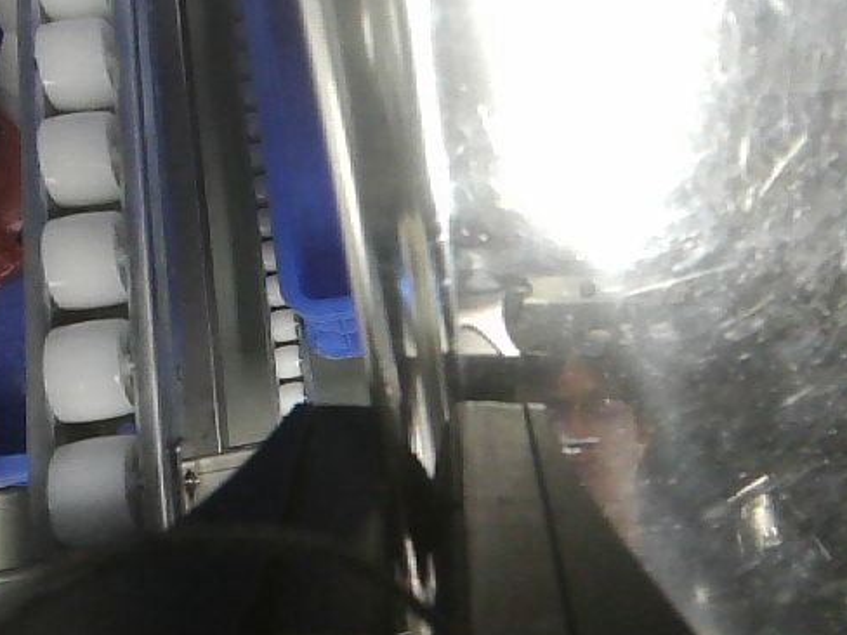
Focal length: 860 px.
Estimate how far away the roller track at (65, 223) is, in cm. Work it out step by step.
Physical size ≈ 3.1 cm
Edges: (26, 224), (126, 222)
Size in pixels = √((126 - 26)² + (224 - 222)²) = 100 px
Distance from the camera = focal length · physical size / size in pixels = 860 · 3.1 / 100 = 26.7 cm
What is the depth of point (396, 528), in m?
0.093
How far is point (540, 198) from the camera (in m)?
0.114
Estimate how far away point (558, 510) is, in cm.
9.0
